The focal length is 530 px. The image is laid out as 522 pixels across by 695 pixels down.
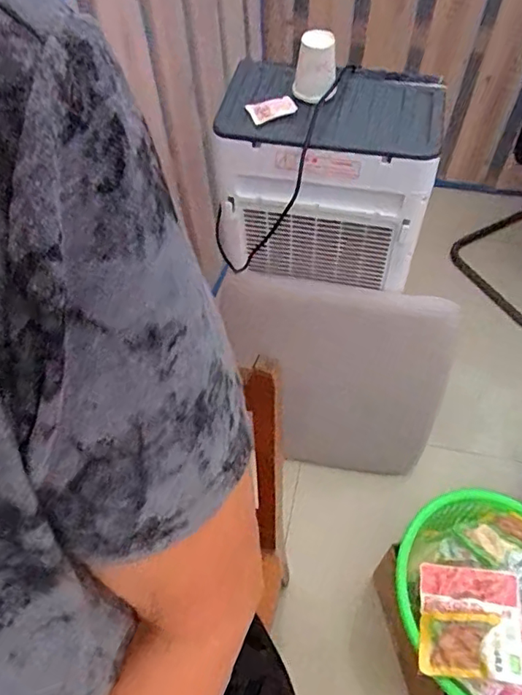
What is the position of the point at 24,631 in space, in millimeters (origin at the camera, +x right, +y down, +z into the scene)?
(-97, 117, 217)

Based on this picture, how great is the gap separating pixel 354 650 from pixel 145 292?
1.280 meters

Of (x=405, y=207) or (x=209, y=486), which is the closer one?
(x=209, y=486)

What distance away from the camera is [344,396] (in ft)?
4.023

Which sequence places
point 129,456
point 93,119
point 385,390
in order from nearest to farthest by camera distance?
point 93,119
point 129,456
point 385,390

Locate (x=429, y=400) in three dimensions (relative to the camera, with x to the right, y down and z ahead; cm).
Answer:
(36.5, 11.4, 115.3)

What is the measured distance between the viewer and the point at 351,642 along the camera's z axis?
1218 mm

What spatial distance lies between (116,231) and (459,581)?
2.739 feet

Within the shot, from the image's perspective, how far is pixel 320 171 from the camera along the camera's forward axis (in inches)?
33.90

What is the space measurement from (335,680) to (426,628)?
469 mm

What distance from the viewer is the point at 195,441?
0.209 metres

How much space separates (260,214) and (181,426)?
818 mm

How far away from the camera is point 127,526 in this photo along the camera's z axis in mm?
206

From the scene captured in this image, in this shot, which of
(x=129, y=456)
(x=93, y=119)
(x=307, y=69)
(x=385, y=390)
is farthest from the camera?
(x=385, y=390)

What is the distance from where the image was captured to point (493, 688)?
0.743m

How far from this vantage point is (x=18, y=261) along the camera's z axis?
0.132 meters

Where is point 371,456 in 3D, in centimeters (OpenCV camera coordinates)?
(26.4, 26.1, 127.6)

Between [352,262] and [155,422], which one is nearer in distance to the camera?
[155,422]

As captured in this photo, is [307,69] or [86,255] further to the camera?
[307,69]

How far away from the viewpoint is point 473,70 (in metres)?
1.507

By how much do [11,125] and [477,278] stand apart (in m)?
1.628

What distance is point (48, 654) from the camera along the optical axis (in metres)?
0.228

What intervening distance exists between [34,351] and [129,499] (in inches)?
3.09
